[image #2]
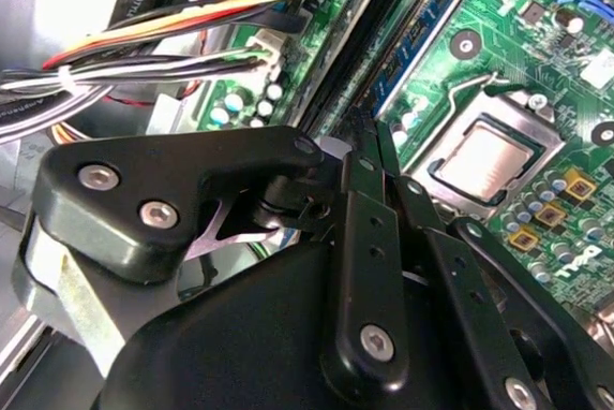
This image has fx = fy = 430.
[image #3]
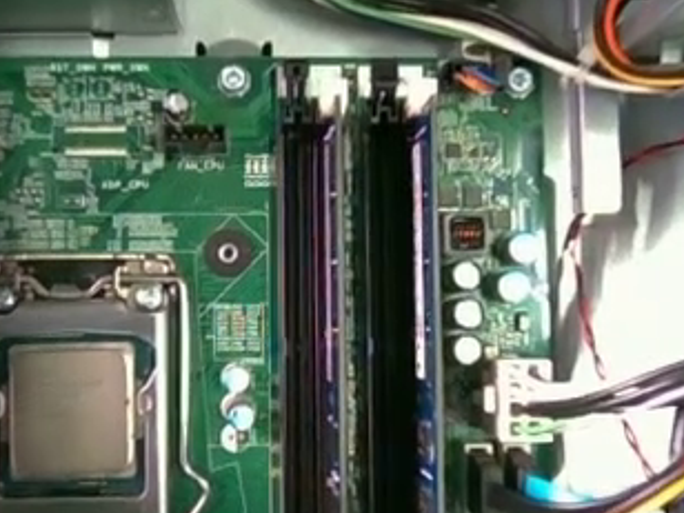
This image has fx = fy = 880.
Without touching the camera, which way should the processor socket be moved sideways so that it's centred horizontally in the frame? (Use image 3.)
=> right
